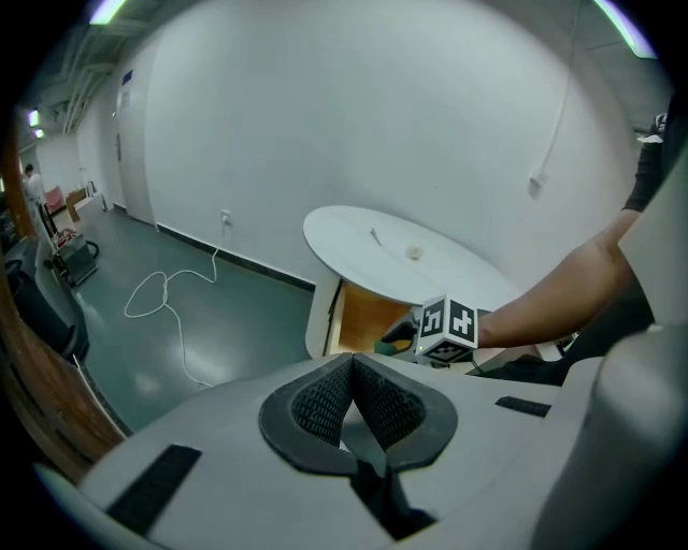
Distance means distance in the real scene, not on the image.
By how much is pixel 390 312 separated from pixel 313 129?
915 mm

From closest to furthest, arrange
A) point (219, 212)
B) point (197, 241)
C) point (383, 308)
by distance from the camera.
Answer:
point (383, 308), point (219, 212), point (197, 241)

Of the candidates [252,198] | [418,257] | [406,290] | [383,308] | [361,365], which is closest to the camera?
[361,365]

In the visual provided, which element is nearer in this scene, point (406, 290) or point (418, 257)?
point (406, 290)

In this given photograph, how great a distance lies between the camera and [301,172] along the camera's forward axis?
0.781 meters

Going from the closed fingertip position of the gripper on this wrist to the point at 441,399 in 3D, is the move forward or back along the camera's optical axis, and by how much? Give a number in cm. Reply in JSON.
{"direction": "back", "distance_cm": 6.3}

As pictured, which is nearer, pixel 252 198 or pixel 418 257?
pixel 418 257

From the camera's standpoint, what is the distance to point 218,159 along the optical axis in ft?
2.526

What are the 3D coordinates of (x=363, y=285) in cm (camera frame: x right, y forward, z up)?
(3.2, 31.9, -2.2)

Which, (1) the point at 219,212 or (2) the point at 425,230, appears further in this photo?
(1) the point at 219,212

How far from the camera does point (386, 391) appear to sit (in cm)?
6.8

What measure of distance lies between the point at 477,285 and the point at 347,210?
0.583 metres

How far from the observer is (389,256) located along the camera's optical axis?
17.60 inches

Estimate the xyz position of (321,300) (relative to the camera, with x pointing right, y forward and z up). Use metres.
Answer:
(-0.103, 0.647, -0.106)

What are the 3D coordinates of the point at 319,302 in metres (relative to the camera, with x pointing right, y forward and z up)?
(-0.116, 0.666, -0.119)

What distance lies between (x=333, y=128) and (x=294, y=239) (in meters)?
0.691

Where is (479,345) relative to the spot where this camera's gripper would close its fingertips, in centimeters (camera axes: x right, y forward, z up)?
(22.4, 11.5, -7.2)

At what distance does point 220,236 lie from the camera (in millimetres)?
1139

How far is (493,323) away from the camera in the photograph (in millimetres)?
214

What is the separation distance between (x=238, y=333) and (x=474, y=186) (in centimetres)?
157.6

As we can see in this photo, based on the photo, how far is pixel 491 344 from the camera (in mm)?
211

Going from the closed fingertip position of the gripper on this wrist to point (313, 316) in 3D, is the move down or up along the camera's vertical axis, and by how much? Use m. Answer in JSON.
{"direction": "down", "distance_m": 0.149}

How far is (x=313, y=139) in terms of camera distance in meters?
0.671

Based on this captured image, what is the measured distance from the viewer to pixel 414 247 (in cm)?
47.1

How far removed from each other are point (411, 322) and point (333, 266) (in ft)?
0.656

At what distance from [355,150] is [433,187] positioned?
1.404ft

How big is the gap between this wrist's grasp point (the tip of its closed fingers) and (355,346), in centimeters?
39.5
